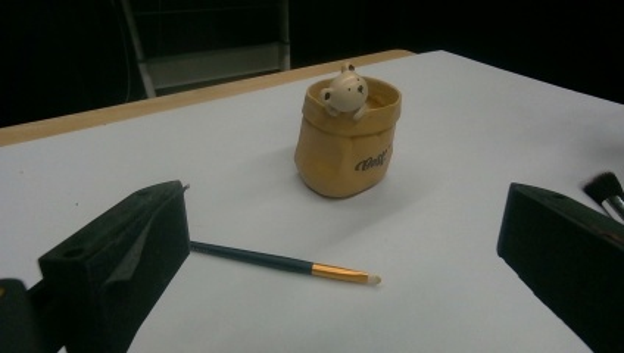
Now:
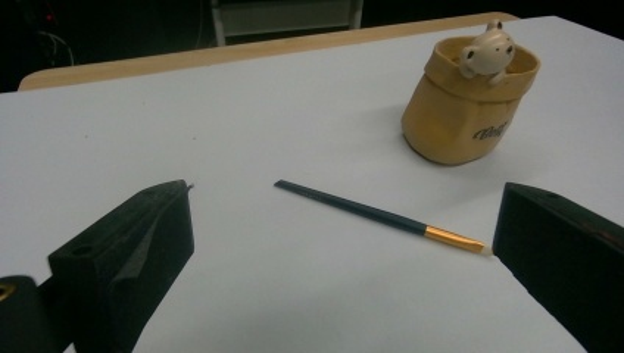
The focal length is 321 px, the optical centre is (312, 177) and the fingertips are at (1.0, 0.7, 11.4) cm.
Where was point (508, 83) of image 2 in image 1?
[371, 117]
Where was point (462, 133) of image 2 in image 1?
[343, 166]
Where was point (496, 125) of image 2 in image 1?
[374, 156]
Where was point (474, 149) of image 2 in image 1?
[361, 180]
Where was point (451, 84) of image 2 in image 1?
[322, 123]
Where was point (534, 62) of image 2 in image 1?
[397, 95]
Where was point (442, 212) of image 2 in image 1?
[329, 247]
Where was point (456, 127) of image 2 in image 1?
[337, 161]
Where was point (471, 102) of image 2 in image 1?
[343, 137]
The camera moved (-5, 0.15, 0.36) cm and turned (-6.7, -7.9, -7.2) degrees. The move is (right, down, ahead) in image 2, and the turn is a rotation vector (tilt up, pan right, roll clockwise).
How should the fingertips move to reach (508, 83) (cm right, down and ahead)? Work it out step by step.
Match in image 1: (371, 117)
Lens distortion: small
With the camera's turn undone = (371, 117) rotated by (6.7, 7.9, 7.2) degrees = (431, 85)
Parallax in x = 431 - 508 = -77 px
Pixels from centre = 431 - 312 = 119 px
Depth = (focal length * move right - pixels from centre * move ahead) / parallax = (321 * (-5) - 119 * 0.36) / (-77) = (-1605 - 42.84) / (-77) = -1647.84 / (-77) = 21.4 cm
Right of the camera = (x - centre x) * depth / focal length = (508 - 312) * 21.4 / 321 = 13.1 cm
Down from the camera = (y - centre y) * depth / focal length = (83 - 177) * 21.4 / 321 = -6.3 cm
From the fingertips = (right, down, depth) - fingertips = (13.1, -6.3, 21.4) - (1.0, 0.7, 11.4) = (12.1, -7.0, 10.0) cm
If I closed now, would that point be between the fingertips? no
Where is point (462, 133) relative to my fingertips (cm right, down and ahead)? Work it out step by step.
Match in image 1: (343, 166)
Lens distortion: small
With the camera's turn undone = (343, 166) rotated by (6.7, 7.9, 7.2) degrees = (393, 134)
Parallax in x = 393 - 462 = -69 px
Pixels from centre = 393 - 312 = 81 px
Depth = (focal length * move right - pixels from centre * move ahead) / parallax = (321 * (-5) - 81 * 0.36) / (-69) = (-1605 - 29.16) / (-69) = -1634.16 / (-69) = 23.7 cm
Right of the camera = (x - centre x) * depth / focal length = (462 - 312) * 23.7 / 321 = 11.1 cm
Down from the camera = (y - centre y) * depth / focal length = (133 - 177) * 23.7 / 321 = -3.2 cm
From the fingertips = (right, down, depth) - fingertips = (11.1, -3.2, 23.7) - (1.0, 0.7, 11.4) = (10.1, -3.9, 12.3) cm
If I closed now, would that point be between the fingertips? no
